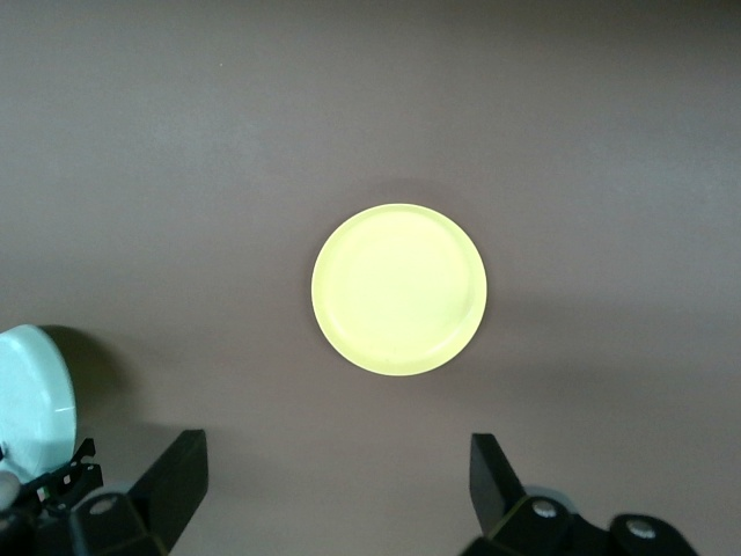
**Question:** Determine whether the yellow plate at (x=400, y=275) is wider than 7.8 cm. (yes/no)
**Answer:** yes

